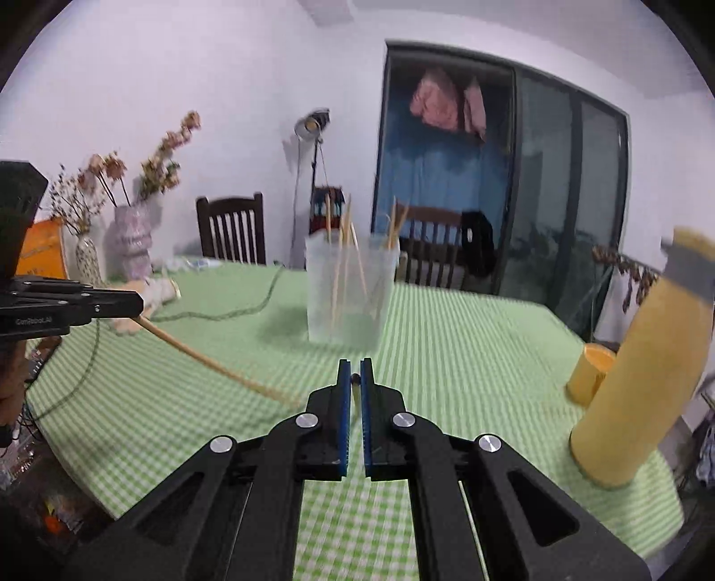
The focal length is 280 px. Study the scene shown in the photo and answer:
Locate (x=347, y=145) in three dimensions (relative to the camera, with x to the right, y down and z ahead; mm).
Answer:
(-62, -1119, 1825)

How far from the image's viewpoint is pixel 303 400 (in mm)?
342

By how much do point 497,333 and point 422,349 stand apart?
0.684ft

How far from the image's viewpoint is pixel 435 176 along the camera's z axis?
9.721 ft

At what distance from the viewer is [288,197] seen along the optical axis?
1924 millimetres

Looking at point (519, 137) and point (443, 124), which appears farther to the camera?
point (443, 124)

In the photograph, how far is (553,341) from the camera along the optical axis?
1.728ft

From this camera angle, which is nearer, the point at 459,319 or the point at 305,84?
the point at 459,319

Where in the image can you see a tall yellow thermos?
(643, 371)

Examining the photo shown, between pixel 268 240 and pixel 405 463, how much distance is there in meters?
1.82

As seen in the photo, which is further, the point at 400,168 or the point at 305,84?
the point at 400,168

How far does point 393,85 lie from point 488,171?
1485 millimetres

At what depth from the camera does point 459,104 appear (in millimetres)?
2218

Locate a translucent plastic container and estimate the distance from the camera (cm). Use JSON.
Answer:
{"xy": [351, 291], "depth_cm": 42.7}

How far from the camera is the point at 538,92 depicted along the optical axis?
56.56 inches

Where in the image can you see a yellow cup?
(587, 373)

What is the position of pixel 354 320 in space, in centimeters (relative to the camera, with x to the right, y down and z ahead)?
(-0.2, 3.9, 44.8)

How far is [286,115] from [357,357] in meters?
1.84

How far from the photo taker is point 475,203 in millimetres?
2964

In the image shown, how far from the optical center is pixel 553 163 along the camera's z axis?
5.443ft
